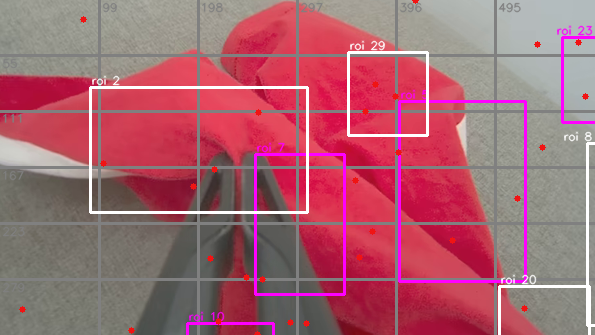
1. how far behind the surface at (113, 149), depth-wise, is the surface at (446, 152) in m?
0.035 meters
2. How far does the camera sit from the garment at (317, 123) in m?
0.173 meters
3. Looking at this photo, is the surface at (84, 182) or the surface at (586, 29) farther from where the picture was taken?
the surface at (586, 29)
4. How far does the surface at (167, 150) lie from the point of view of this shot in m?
0.125 meters
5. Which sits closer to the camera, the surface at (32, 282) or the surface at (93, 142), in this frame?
the surface at (93, 142)
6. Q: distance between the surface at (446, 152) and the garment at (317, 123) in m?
0.052 meters
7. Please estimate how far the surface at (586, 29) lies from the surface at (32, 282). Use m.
0.465 meters
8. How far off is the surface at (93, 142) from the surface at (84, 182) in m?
0.064 meters
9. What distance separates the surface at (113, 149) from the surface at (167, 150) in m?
0.022 meters
